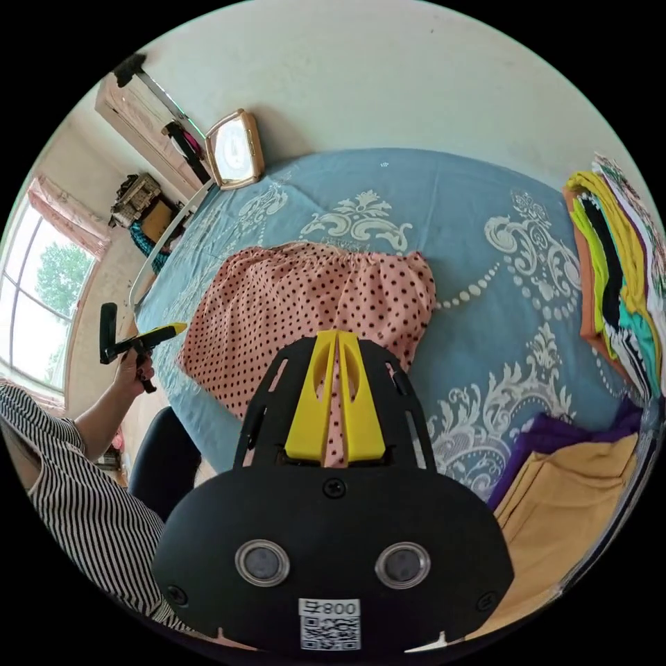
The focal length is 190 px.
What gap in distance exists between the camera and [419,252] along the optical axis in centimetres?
33.3

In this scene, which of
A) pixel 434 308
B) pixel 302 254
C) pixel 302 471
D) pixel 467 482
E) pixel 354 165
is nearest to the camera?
pixel 302 471

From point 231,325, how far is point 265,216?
1.453 ft

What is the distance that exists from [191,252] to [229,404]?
86.6cm

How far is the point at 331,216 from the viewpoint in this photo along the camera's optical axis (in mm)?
477

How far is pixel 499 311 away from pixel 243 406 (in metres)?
0.521

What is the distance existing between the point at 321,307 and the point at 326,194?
0.432 m

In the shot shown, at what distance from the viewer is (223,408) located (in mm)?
397

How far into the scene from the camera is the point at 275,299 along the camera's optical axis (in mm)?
419

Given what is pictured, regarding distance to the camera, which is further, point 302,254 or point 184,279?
point 184,279

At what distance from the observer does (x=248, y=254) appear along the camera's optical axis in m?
0.501

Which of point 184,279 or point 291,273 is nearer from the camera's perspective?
point 291,273

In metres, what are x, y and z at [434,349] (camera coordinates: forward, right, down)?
(0.296, 0.162, 0.018)

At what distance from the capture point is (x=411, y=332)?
29.3 cm

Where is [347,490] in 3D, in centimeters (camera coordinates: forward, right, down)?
(4.4, 0.3, 4.2)

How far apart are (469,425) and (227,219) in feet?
3.662

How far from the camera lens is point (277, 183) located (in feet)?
2.195

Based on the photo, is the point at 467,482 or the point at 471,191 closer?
the point at 467,482

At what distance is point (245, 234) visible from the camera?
0.616m

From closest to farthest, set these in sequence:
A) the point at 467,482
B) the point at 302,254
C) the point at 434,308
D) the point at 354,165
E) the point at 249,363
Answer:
the point at 467,482 → the point at 434,308 → the point at 249,363 → the point at 302,254 → the point at 354,165

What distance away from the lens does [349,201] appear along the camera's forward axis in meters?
0.476

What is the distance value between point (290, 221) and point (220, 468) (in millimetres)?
711

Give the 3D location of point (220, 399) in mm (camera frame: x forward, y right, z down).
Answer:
(377, -256, 136)
